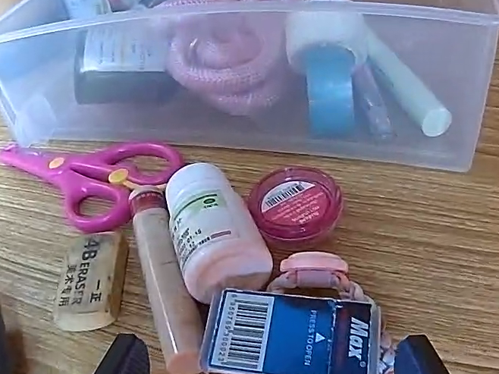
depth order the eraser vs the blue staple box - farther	The eraser
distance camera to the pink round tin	17.5 centimeters
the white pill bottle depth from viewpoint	14.9 centimeters
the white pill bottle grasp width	2.8 centimeters
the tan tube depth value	14.8 centimeters
